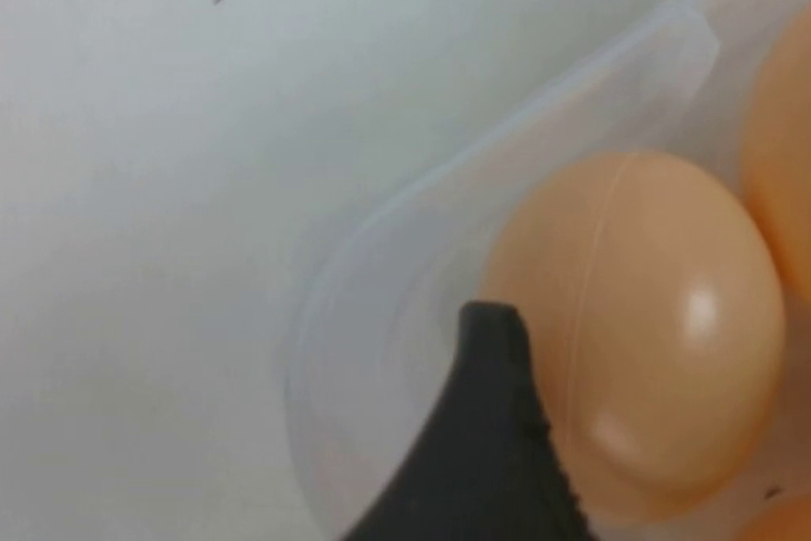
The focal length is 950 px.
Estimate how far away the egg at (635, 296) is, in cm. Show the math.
Real size ≈ 4.8 cm
Edge pixels: (570, 166), (727, 479)
Size in the image = sqrt((727 - 570)^2 + (479 - 166)^2) = 350 px
Depth = focal length * real size / size in the image = 950 * 4.8 / 350 = 13.0 cm
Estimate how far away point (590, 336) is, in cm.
13.0
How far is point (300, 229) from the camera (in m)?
0.20
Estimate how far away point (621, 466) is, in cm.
12.8
